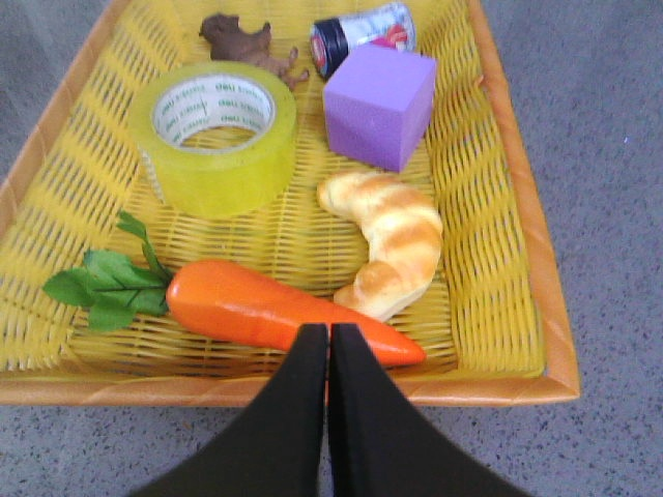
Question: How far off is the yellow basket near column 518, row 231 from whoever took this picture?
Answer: Approx. 26.9 cm.

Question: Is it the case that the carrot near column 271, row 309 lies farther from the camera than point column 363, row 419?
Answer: Yes.

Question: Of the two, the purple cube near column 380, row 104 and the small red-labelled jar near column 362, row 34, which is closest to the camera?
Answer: The purple cube.

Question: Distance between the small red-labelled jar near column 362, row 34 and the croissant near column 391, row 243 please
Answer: Approx. 19.0 cm.

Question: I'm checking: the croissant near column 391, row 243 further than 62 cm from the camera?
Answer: No.

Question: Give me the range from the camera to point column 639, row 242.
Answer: Approx. 34.6 cm.

